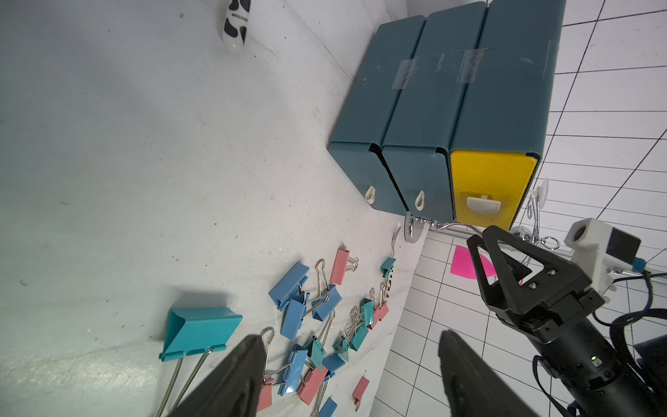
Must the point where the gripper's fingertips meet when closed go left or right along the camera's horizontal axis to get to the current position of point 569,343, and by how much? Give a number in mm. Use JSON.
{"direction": "right", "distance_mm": 174}

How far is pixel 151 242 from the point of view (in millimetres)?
164

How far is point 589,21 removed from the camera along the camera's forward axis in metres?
0.374

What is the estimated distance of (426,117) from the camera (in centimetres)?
24.7

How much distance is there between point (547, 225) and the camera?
2.419 ft

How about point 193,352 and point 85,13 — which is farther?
point 193,352

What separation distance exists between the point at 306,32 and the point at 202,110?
0.144 m

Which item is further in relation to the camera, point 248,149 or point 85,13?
point 248,149

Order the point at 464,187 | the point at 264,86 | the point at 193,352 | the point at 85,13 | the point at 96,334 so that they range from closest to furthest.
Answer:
the point at 85,13, the point at 96,334, the point at 193,352, the point at 264,86, the point at 464,187

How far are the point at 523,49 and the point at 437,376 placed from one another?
82.9 centimetres

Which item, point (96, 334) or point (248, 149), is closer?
point (96, 334)

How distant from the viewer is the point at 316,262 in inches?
13.27

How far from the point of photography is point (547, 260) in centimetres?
19.5

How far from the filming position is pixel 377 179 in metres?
0.327

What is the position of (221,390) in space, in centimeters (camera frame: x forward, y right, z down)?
(6.6, -3.5, 4.8)

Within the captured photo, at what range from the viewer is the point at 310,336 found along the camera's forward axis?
0.356 metres

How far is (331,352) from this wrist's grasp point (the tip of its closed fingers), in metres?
0.379

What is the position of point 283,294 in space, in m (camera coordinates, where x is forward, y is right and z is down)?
(0.268, -0.070, 0.091)

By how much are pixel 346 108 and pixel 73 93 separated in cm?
24.2

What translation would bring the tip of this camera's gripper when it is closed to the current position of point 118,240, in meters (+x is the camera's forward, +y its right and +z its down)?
(0.054, -0.145, -0.032)

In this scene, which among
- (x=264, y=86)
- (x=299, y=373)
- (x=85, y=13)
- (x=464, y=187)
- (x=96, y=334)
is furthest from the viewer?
(x=299, y=373)

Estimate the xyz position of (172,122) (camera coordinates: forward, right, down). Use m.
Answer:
(0.162, -0.120, -0.057)

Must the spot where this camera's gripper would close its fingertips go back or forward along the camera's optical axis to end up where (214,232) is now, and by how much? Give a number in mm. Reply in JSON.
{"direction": "forward", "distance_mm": 107}

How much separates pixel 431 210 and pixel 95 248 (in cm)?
34.5

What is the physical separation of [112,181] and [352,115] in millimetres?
237

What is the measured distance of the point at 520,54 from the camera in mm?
227
